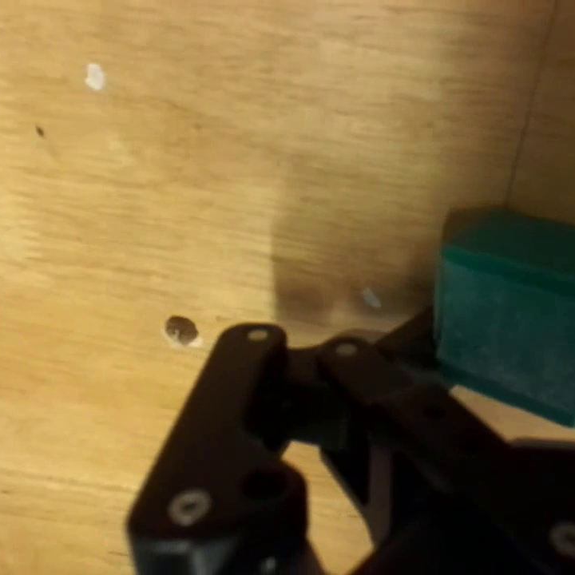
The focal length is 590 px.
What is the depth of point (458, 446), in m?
0.088
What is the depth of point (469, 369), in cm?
13.8
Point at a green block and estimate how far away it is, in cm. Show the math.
Pixel: (512, 327)
Edge pixels: (505, 403), (548, 219)
Apparent span = sqrt((548 - 505)**2 + (403 - 219)**2) = 189 px
Physical span ~ 4.4 cm
Distance = focal length * physical span / apparent span = 590 * 4.4 / 189 = 13.7 cm
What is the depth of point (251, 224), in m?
0.145
